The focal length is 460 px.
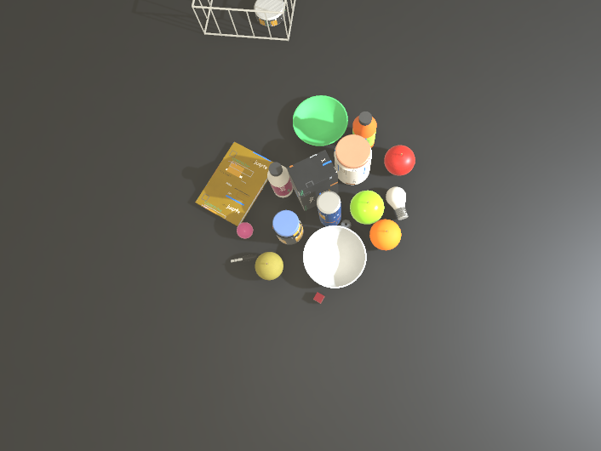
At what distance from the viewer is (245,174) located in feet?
3.850

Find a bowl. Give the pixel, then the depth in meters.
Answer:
[320,120], 1.202 meters

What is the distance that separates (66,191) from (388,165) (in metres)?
0.832

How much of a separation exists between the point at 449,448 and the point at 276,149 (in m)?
0.802

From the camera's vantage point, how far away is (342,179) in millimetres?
1138

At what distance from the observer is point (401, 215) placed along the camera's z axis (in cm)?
109.3

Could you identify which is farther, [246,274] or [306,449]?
[246,274]

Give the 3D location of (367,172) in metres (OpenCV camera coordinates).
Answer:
(0.161, -0.129, 1.112)

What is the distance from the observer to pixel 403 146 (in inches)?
43.53

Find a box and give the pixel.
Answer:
(313, 178)

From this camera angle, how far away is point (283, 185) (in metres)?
1.083

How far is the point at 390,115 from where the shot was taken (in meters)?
1.192

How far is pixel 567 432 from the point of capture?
98.3 centimetres

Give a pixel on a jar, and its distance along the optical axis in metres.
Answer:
[288, 227], 1.046 metres

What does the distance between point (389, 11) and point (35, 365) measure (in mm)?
1281

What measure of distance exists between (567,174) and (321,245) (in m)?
0.626

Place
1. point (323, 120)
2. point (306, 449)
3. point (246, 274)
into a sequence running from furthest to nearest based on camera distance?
point (323, 120) → point (246, 274) → point (306, 449)

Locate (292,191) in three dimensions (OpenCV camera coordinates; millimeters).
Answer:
(-20, -86, 1167)

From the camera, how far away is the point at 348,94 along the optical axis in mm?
1217
